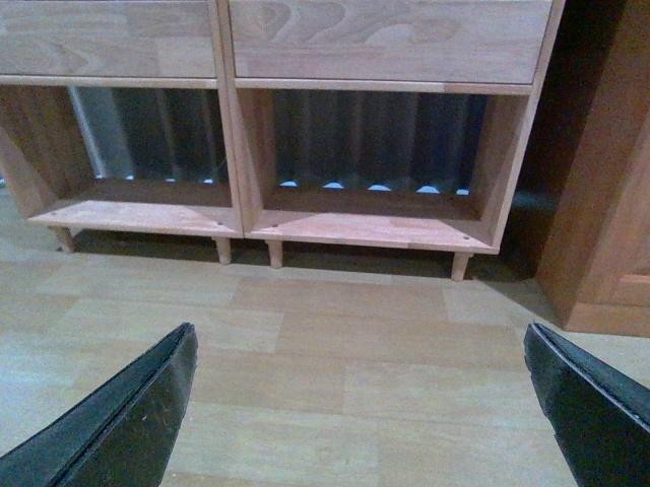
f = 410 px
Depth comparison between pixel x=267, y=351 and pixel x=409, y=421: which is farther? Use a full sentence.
Looking at pixel x=267, y=351 and pixel x=409, y=421, the one further back is pixel x=267, y=351.
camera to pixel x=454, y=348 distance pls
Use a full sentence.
Judging by eye, pixel x=454, y=348 is 31.5 inches from the camera.
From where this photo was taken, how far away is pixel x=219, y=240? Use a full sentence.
From the viewpoint of this photo, pixel x=219, y=240 is 39.7 inches away.
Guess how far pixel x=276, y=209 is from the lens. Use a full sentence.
The z-distance from the camera to pixel x=276, y=209 is 44.0 inches.
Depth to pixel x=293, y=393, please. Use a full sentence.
From the lens, pixel x=293, y=393 is about 28.1 inches away.
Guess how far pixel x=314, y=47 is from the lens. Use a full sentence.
Measured from the camera, pixel x=314, y=47 is 29.7 inches away.
